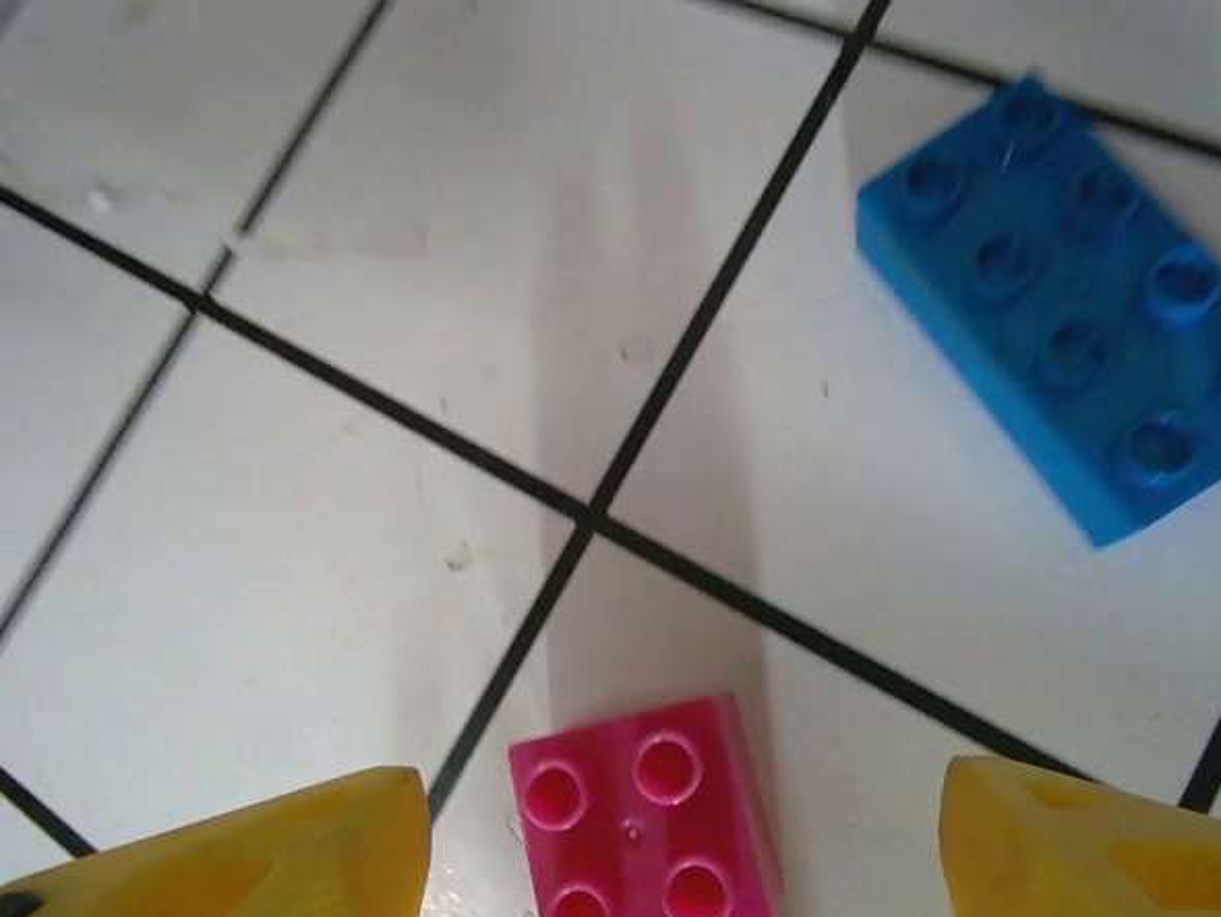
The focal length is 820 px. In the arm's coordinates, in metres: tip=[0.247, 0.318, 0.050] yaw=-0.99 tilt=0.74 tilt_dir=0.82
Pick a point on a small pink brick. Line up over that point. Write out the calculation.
Small pink brick: pixel (642, 839)
Spot straight below the gripper: (707, 793)
Error right in the image ≈ -0.010 m
Error up in the image ≈ -0.006 m
Image right, in the arm's axes = (cos(yaw), sin(yaw)) = (cos(-0.99), sin(-0.99)) = (0.549, -0.836)
Image up, in the arm's axes = (-sin(yaw), cos(yaw)) = (0.836, 0.549)
Move = error right × image right + error up × image up = -0.010 × (0.549, -0.836) + (-0.006) × (0.836, 0.549) = (-0.011, 0.005) m
Target = tip + move = (0.247, 0.318) + (-0.011, 0.005) = (0.236, 0.323) m
Distance to move = √((-0.011)² + 0.005²) = 0.012 m
Already lined up (within 0.02 m)? 0.012 < 0.02, so yes
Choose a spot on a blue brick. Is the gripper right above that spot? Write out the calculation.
Blue brick: pixel (1087, 301)
Spot straight below the gripper: (707, 793)
Error right in the image ≈ 0.055 m
Error up in the image ≈ 0.064 m
Image right, in the arm's axes = (cos(yaw), sin(yaw)) = (cos(-0.99), sin(-0.99)) = (0.549, -0.836)
Image up, in the arm's axes = (-sin(yaw), cos(yaw)) = (0.836, 0.549)
Move = error right × image right + error up × image up = 0.055 × (0.549, -0.836) + 0.064 × (0.836, 0.549) = (0.084, -0.011) m
Target = tip + move = (0.247, 0.318) + (0.084, -0.011) = (0.331, 0.307) m
Distance to move = √(0.084² + (-0.011)²) = 0.085 m
Lined up (within 0.02 m)? 0.085 ≥ 0.02, so no
